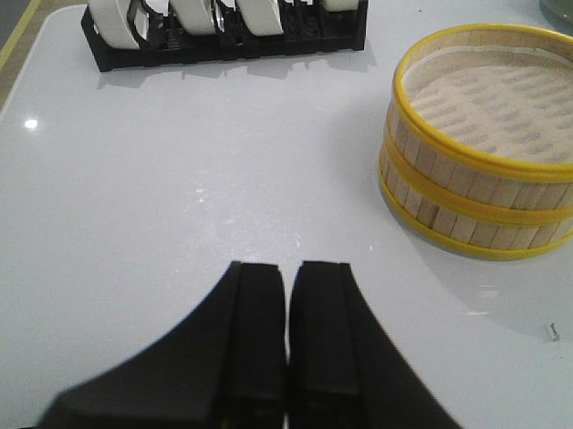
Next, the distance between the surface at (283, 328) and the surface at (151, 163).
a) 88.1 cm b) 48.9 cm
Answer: b
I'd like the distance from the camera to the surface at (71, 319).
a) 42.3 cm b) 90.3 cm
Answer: a
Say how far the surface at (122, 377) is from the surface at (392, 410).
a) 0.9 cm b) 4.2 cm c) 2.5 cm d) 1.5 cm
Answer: b
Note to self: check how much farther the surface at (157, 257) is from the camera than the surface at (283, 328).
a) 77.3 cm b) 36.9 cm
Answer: b
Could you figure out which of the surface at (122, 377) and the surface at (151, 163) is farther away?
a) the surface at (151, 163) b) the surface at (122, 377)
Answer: a
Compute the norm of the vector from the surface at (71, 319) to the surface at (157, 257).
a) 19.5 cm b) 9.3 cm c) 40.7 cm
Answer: b
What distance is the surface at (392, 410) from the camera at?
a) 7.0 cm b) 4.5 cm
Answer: a
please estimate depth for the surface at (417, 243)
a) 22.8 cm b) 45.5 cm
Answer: b
